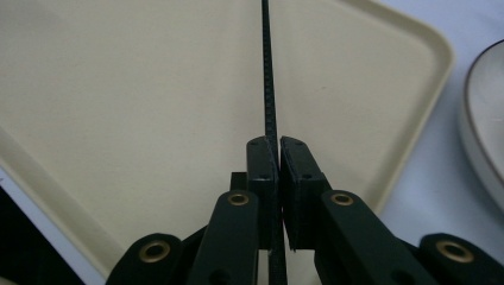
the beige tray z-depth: 6.3 in
